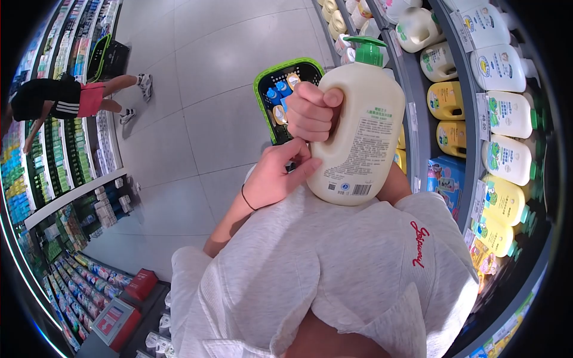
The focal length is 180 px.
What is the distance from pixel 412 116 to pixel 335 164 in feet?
1.666

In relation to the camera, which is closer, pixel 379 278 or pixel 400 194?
pixel 379 278

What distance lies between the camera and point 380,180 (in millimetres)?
243

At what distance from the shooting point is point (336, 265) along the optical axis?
167mm

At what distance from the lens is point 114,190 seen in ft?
4.419

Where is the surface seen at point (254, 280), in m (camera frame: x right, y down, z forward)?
(-0.028, 0.119, 0.188)

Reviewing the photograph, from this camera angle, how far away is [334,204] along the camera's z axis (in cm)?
27.3

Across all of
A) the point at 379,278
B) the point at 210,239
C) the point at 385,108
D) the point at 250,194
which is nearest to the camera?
the point at 379,278

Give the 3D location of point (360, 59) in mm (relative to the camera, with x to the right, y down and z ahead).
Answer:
(98, -141, 170)

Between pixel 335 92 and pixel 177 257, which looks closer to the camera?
pixel 335 92

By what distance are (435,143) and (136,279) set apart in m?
3.352

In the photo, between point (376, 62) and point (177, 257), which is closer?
point (376, 62)

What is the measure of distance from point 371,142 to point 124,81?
1.467m

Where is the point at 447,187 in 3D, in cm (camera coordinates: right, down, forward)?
(58.0, 3.6, 42.6)

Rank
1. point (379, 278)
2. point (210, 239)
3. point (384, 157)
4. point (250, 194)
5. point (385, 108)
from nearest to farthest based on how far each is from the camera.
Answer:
point (379, 278), point (385, 108), point (384, 157), point (250, 194), point (210, 239)

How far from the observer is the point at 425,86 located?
0.447 metres

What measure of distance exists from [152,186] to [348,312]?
78.20 inches

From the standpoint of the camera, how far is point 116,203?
1377 mm

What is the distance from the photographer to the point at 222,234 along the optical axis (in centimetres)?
31.6

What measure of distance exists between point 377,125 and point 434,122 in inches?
23.19

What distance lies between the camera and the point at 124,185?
1.401 meters

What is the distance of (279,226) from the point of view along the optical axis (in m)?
0.245

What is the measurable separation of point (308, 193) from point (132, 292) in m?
2.625
